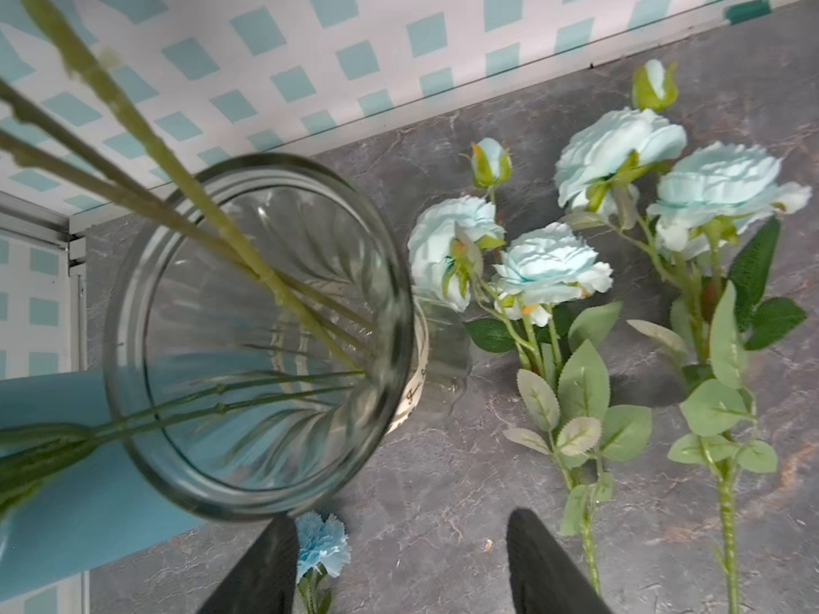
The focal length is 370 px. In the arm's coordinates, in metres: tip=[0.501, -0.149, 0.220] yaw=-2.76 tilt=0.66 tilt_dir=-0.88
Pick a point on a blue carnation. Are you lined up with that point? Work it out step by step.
Blue carnation: pixel (322, 535)
Going straight down, the gripper lands at: (461, 435)
Gap right in the image ≈ -0.106 m
Gap up in the image ≈ -0.071 m
Image right, in the arm's axes = (cos(yaw), sin(yaw)) = (cos(-2.76), sin(-2.76)) = (-0.928, -0.372)
Image up, in the arm's axes = (-sin(yaw), cos(yaw)) = (0.372, -0.928)
Move = gap right × image right + gap up × image up = -0.106 × (-0.928, -0.372) + (-0.071) × (0.372, -0.928) = (0.072, 0.105) m
Target = tip + move = (0.501, -0.149) + (0.072, 0.105) = (0.573, -0.044) m
Distance to move = √(0.072² + 0.105²) = 0.127 m
Lined up (within 0.02 m)? 0.127 ≥ 0.02, so no
